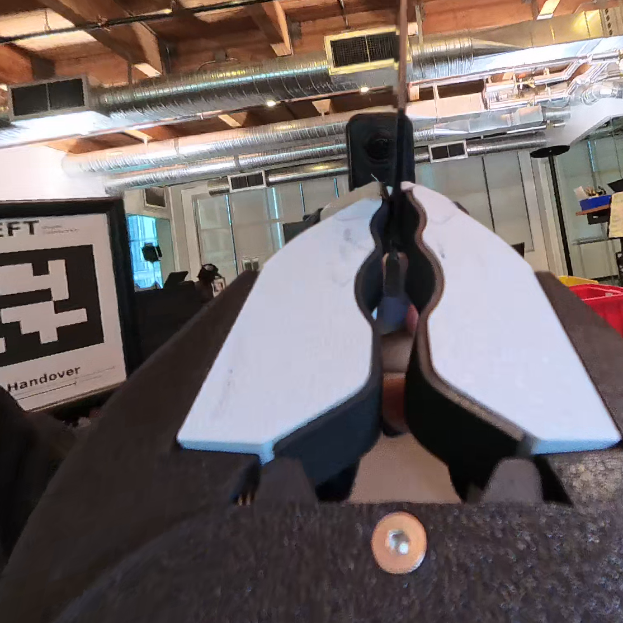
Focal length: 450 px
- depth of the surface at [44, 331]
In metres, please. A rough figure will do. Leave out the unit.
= 0.73
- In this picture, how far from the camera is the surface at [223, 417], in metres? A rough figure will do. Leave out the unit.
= 0.07
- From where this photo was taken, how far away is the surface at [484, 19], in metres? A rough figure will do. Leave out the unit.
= 3.72
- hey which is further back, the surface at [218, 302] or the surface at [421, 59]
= surface at [421, 59]
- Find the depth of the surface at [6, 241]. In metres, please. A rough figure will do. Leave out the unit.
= 0.70
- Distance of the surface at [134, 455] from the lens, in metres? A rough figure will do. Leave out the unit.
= 0.07
